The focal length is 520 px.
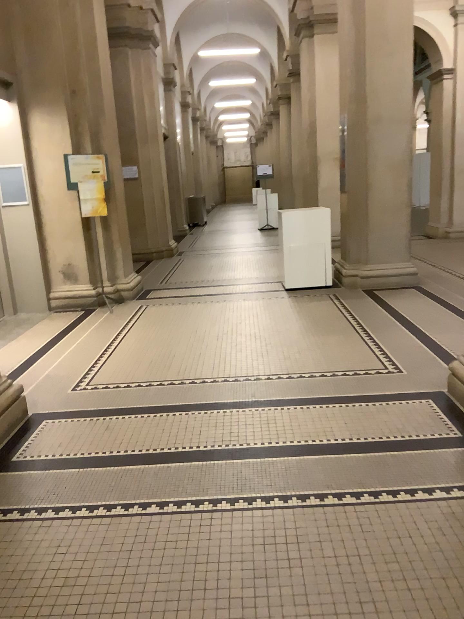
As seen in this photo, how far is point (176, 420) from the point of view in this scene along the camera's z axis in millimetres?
3150

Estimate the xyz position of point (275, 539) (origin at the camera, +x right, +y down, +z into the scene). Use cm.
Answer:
(17, 92, 206)

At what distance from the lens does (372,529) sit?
2082 mm

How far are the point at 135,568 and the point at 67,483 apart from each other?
0.72 m

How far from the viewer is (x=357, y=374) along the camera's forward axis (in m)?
3.70

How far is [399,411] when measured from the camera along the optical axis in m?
3.09

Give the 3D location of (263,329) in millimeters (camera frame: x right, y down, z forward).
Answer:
(288, 200, 4902)

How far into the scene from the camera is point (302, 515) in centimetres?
219

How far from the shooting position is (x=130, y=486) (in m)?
2.47

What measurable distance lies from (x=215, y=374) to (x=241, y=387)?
330mm

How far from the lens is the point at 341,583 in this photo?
182cm

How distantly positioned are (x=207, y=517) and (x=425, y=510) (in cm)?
91

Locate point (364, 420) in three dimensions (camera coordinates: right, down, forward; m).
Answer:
(0.77, 0.66, 3.01)

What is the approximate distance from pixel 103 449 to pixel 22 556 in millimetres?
798

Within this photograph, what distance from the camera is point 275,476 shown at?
2.47 m

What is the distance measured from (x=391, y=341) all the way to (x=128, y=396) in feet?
7.29

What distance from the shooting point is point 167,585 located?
1859 millimetres
